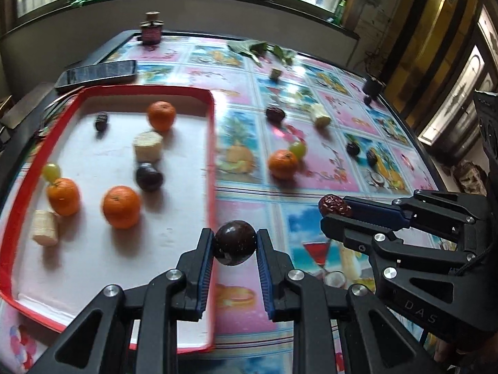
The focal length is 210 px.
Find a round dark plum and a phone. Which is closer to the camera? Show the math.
Round dark plum: at (236, 247), depth ~ 10.7 cm
Phone: at (100, 73), depth ~ 29.6 cm
Depths: 10.7 < 29.6
Answer: round dark plum
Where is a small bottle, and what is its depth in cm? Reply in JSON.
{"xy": [150, 30], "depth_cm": 40.2}
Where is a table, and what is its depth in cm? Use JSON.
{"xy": [306, 188], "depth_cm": 23.8}
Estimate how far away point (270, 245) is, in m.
0.101
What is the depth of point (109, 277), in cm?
13.8
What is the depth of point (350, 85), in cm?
50.9
